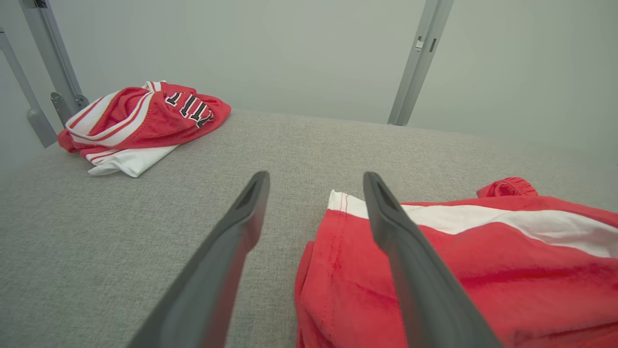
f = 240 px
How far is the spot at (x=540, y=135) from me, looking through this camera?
80.2cm
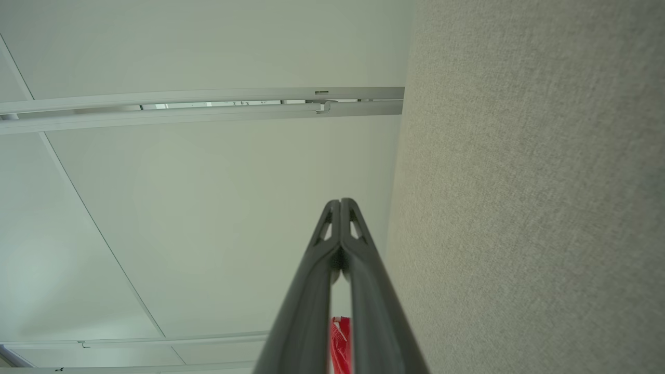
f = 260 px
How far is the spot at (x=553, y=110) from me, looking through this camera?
14.1cm
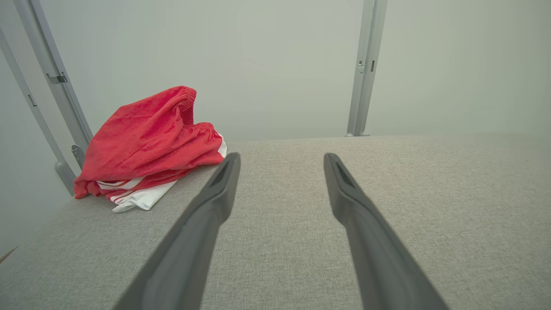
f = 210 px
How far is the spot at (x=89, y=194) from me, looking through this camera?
33.7cm
